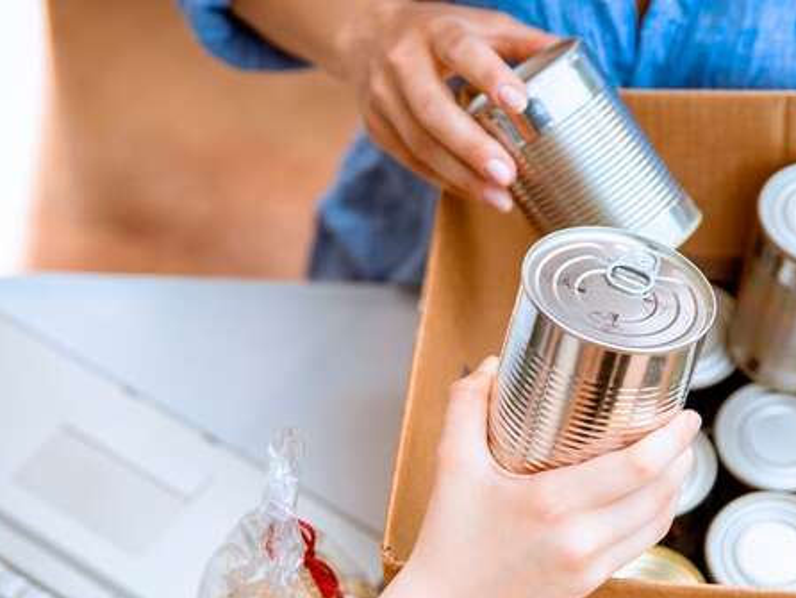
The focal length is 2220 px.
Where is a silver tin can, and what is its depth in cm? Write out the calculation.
Position in the image: (595, 347)
Opposite edges: (516, 470), (661, 245)
Span in the image = √((661 − 516)² + (470 − 245)²) = 268 px
Actual span ≈ 10.0 cm
Distance from the camera = focal length × actual span ÷ span in the image = 2220 × 10.0 ÷ 268 = 82.8 cm
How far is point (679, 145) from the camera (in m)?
1.074
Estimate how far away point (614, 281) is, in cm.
83.2
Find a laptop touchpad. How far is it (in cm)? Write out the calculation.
Position in the image: (100, 490)
Opposite edges: (31, 456), (170, 523)
Span in the image = √((170 − 31)² + (523 − 456)²) = 154 px
Actual span ≈ 8.2 cm
Distance from the camera = focal length × actual span ÷ span in the image = 2220 × 8.2 ÷ 154 = 118.2 cm
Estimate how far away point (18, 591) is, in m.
1.135
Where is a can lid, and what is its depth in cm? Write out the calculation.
Position in the image: (618, 290)
Opposite edges: (522, 261), (713, 318)
Span in the image = √((713 − 522)² + (318 − 261)²) = 199 px
Actual span ≈ 7.5 cm
Distance from the camera = focal length × actual span ÷ span in the image = 2220 × 7.5 ÷ 199 = 83.7 cm
